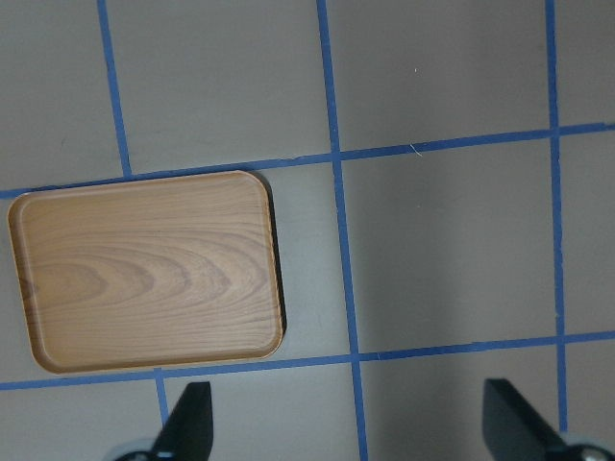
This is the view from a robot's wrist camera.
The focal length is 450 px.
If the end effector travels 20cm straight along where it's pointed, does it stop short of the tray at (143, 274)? yes
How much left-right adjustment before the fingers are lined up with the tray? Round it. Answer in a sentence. The left/right displacement of the tray relative to the tool tip is 21cm to the left.
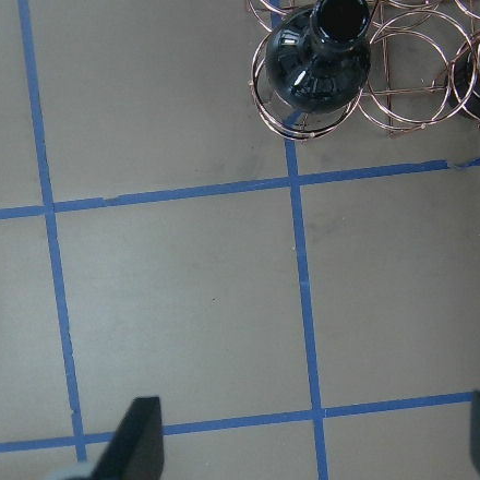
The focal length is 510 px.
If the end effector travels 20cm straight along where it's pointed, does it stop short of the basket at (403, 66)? yes
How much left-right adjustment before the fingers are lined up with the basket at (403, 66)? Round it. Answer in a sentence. The left/right displacement of the basket at (403, 66) relative to the tool tip is 11cm to the right.
